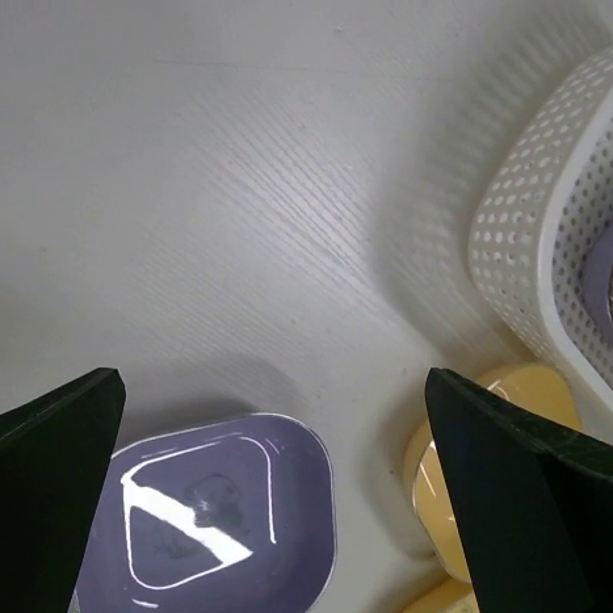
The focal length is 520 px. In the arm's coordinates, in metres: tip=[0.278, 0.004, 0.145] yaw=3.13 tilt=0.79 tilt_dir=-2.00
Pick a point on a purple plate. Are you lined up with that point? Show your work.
Purple plate: at (214, 530)
Spot straight below the gripper: (183, 309)
Offset right in the image ≈ 0.013 m
Offset up in the image ≈ -0.137 m
Image right, in the arm's axes = (cos(yaw), sin(yaw)) = (cos(3.13), sin(3.13)) = (-1.000, 0.012)
Image up, in the arm's axes = (-sin(yaw), cos(yaw)) = (-0.012, -1.000)
Move = offset right * image right + offset up * image up = 0.013 * (-1.000, 0.012) + (-0.137) * (-0.012, -1.000) = (-0.011, 0.137) m
Target = tip + move = (0.278, 0.004) + (-0.011, 0.137) = (0.267, 0.141) m
Length of the move = sqrt((-0.011)^2 + 0.137^2) = 0.137 m
Lined up (within 0.02 m)? 0.137 >= 0.02, so no
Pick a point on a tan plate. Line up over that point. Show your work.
Tan plate: at (532, 386)
Spot straight below the gripper: (183, 309)
Offset right in the image ≈ 0.230 m
Offset up in the image ≈ -0.065 m
Image right, in the arm's axes = (cos(yaw), sin(yaw)) = (cos(3.13), sin(3.13)) = (-1.000, 0.012)
Image up, in the arm's axes = (-sin(yaw), cos(yaw)) = (-0.012, -1.000)
Move = offset right * image right + offset up * image up = 0.230 * (-1.000, 0.012) + (-0.065) * (-0.012, -1.000) = (-0.229, 0.068) m
Target = tip + move = (0.278, 0.004) + (-0.229, 0.068) = (0.049, 0.072) m
Length of the move = sqrt((-0.229)^2 + 0.068^2) = 0.239 m
Lined up already (within 0.02 m)? 0.239 >= 0.02, so no
